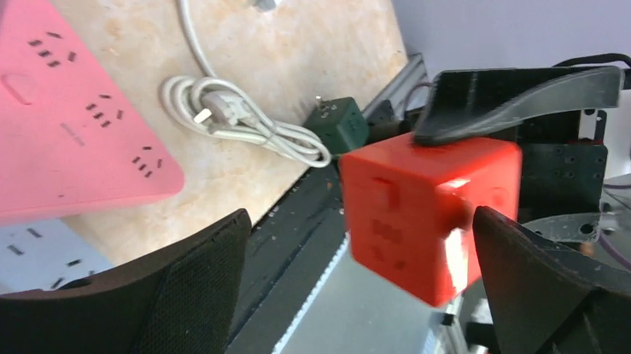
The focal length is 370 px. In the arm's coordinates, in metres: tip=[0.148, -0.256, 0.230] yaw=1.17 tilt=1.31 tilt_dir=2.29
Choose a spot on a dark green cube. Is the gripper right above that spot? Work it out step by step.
Dark green cube: at (335, 124)
Spot straight below the gripper: (102, 222)
Gap right in the image ≈ 0.207 m
Gap up in the image ≈ 0.120 m
Image right, in the arm's axes = (cos(yaw), sin(yaw)) = (cos(1.17), sin(1.17)) = (0.390, 0.921)
Image up, in the arm's axes = (-sin(yaw), cos(yaw)) = (-0.921, 0.390)
Move = gap right × image right + gap up × image up = 0.207 × (0.390, 0.921) + 0.120 × (-0.921, 0.390) = (-0.030, 0.237) m
Target = tip + move = (0.148, -0.256) + (-0.030, 0.237) = (0.118, -0.019) m
Length of the move = √((-0.030)² + 0.237²) = 0.239 m
Lined up (within 0.02 m)? 0.239 ≥ 0.02, so no
